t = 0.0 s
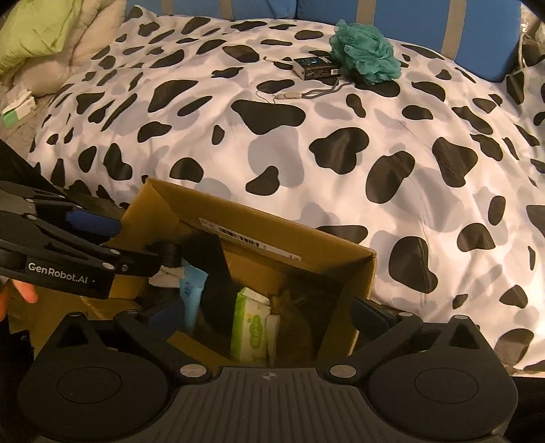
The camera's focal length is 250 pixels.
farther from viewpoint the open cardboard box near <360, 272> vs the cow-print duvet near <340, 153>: The cow-print duvet.
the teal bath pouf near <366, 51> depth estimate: 29.6 cm.
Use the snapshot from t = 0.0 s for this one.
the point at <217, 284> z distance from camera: 30.2 cm.
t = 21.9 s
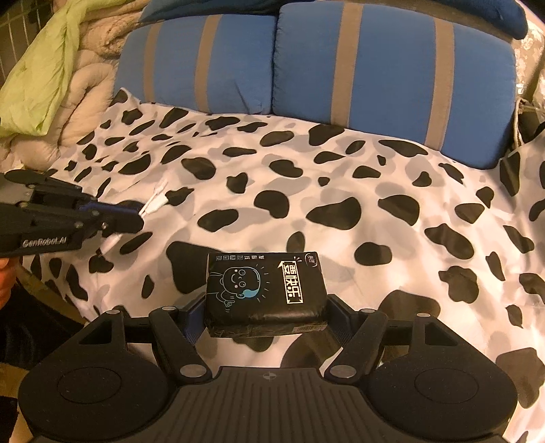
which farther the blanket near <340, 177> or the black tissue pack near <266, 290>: The blanket.
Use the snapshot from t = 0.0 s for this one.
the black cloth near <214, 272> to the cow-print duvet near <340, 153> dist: 20.5 cm.
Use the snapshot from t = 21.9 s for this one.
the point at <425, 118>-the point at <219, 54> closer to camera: The point at <425, 118>.
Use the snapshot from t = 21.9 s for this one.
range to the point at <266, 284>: 12.6 cm.
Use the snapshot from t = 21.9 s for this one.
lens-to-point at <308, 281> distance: 12.8 cm.
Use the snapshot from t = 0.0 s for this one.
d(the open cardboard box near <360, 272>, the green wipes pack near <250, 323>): 14.7 cm.
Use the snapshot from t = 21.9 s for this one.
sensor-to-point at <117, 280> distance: 31.5 cm.
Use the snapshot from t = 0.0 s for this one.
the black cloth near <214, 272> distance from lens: 30.2 cm.
